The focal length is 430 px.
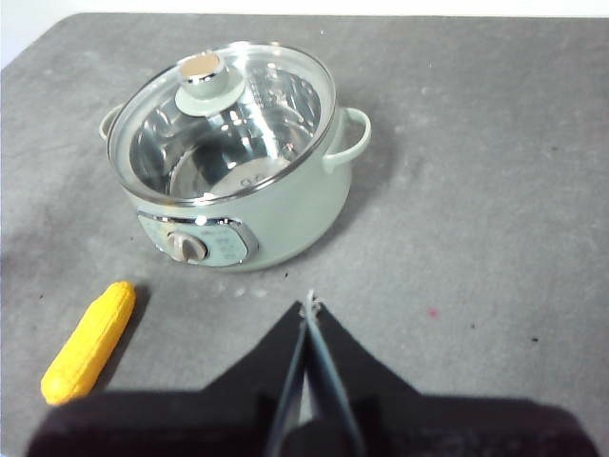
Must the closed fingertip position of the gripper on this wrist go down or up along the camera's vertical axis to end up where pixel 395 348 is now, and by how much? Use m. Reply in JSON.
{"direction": "down", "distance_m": 0.089}

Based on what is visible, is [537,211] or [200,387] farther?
[537,211]

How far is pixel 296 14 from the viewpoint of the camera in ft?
2.62

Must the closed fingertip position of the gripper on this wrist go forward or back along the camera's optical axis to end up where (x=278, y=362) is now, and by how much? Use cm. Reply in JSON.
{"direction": "back", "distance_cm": 4.4}

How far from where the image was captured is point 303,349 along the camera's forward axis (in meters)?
0.11

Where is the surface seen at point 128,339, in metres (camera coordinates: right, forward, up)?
(-0.196, 0.460, -0.120)

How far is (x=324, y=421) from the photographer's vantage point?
0.09m

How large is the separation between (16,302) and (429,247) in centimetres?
48.7

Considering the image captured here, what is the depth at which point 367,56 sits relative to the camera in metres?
0.68

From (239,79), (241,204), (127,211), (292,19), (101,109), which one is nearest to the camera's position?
(241,204)

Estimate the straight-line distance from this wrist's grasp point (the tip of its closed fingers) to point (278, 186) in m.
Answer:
0.25

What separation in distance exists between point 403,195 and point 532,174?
5.70 inches

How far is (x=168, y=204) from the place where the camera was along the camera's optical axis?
0.39 m

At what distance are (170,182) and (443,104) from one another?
0.37 m

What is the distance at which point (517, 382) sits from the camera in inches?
14.47

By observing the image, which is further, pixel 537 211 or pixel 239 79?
pixel 537 211

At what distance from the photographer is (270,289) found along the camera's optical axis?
1.524 feet

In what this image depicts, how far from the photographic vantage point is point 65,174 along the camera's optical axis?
637 mm

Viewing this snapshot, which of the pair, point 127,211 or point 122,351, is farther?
point 127,211

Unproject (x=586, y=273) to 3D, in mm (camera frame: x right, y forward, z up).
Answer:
(262, 412, -45)

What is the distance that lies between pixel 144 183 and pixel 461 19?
1.854 feet

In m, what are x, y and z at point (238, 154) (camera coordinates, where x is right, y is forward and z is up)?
(-0.095, 0.552, 0.093)

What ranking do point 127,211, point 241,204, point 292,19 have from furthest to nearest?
1. point 292,19
2. point 127,211
3. point 241,204

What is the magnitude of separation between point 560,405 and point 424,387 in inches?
4.24

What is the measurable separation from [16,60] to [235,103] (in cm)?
74.8

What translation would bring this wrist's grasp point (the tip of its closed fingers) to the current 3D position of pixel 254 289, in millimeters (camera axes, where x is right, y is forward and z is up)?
(-63, 335, -43)

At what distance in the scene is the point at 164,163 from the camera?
0.51 meters
